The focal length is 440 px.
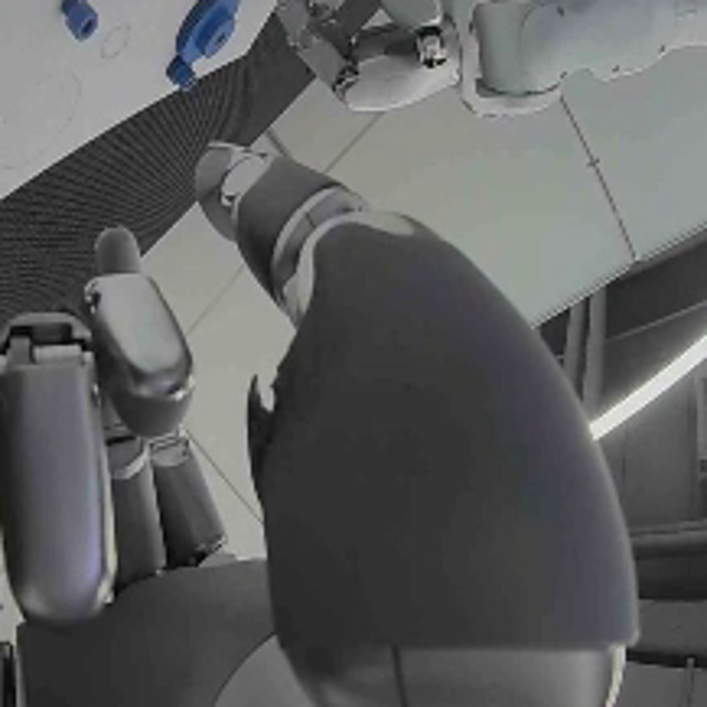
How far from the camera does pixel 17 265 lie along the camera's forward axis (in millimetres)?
334

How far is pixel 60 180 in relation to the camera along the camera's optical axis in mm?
298

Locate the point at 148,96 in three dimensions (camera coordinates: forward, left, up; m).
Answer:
(0.309, 0.165, 0.173)

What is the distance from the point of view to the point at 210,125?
23.33 inches

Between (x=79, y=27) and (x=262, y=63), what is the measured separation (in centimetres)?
51.4

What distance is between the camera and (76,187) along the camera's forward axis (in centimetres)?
33.7

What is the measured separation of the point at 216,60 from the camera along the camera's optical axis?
39.8cm

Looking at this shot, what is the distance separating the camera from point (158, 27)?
0.787ft

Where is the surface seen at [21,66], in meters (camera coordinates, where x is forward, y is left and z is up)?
(0.144, 0.149, 0.107)

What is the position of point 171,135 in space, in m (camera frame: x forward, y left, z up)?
(0.475, 0.218, 0.216)

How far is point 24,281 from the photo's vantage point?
0.375m

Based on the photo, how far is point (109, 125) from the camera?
0.286 meters

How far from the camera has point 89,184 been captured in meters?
0.359
